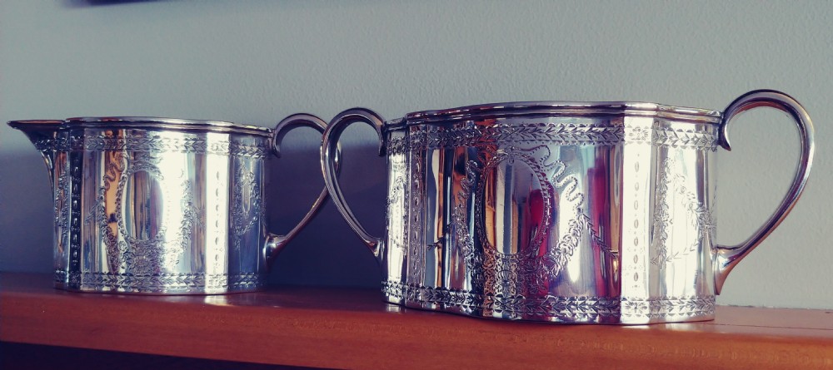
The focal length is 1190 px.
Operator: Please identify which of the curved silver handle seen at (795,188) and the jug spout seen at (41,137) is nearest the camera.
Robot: The curved silver handle
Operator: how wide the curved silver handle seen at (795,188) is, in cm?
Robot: ~3.3 cm
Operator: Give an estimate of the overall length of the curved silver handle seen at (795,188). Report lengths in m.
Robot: ~0.074 m
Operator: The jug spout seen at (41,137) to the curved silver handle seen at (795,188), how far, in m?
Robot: ~0.309 m
